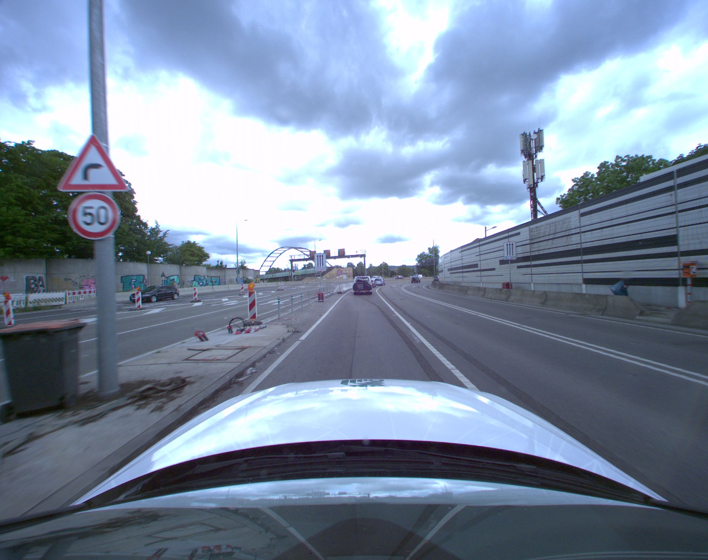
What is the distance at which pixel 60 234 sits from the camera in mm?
24572

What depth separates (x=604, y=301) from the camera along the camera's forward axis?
10739 millimetres

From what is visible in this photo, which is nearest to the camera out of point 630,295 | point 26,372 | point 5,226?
point 26,372

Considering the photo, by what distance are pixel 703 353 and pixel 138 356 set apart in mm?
11708

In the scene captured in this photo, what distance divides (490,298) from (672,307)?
10.5m

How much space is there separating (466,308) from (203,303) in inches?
779

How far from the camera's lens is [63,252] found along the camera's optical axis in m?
27.6

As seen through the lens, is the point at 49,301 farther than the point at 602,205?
Yes

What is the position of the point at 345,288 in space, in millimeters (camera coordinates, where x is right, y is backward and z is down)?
(-1844, -37112, 1345)

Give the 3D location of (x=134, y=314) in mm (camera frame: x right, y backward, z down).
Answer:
(-12401, -14649, 1973)

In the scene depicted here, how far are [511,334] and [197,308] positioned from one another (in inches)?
704

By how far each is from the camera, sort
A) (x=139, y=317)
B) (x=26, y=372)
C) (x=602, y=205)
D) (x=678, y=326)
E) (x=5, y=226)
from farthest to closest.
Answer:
(x=5, y=226), (x=139, y=317), (x=602, y=205), (x=678, y=326), (x=26, y=372)

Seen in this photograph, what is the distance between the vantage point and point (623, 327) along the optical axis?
8.04 meters

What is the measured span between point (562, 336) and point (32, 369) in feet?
32.7

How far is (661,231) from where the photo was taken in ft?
31.9

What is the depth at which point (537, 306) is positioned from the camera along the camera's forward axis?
47.5 feet

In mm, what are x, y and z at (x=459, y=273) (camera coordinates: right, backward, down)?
(11862, -31296, -558)

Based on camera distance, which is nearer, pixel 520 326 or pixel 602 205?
pixel 520 326

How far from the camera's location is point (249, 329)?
8.18 m

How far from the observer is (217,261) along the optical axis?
170 feet

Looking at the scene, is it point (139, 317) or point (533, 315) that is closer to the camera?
point (533, 315)

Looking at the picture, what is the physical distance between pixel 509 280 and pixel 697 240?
37.5 ft

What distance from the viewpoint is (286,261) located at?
6245cm
